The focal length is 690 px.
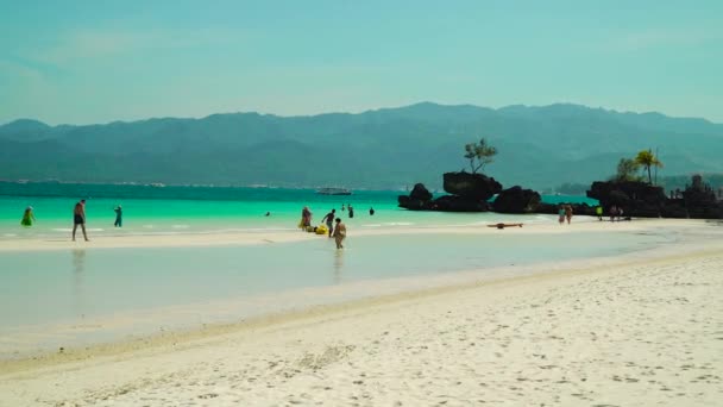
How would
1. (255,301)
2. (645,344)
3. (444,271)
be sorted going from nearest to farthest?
(645,344) < (255,301) < (444,271)

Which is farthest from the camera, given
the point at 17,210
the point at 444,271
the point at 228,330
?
the point at 17,210

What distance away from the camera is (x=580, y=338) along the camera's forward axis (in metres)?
9.58

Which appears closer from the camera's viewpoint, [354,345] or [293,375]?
[293,375]

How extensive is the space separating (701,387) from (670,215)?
76.6 m

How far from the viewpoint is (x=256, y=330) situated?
440 inches

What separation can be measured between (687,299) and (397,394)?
26.9 feet

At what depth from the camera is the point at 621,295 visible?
13.8 meters

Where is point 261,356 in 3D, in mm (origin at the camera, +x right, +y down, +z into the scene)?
(-1323, 2012, 9141)

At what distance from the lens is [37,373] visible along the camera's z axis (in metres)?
8.45

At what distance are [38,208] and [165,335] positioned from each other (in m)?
71.7

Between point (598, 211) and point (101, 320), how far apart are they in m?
65.3

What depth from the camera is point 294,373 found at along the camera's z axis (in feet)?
26.7

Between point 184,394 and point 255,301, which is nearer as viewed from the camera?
point 184,394

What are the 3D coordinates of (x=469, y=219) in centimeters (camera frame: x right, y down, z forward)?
(1081, 161, 6975)

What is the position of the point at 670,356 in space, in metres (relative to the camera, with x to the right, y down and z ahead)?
(3.70, 1.83, 8.31)

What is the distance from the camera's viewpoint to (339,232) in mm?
27344

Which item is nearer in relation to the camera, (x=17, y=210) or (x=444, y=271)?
(x=444, y=271)

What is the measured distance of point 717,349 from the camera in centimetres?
859

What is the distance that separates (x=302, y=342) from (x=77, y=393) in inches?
134

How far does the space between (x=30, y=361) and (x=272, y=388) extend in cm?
379

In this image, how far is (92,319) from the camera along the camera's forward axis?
1202 centimetres

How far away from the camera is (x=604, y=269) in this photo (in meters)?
20.8
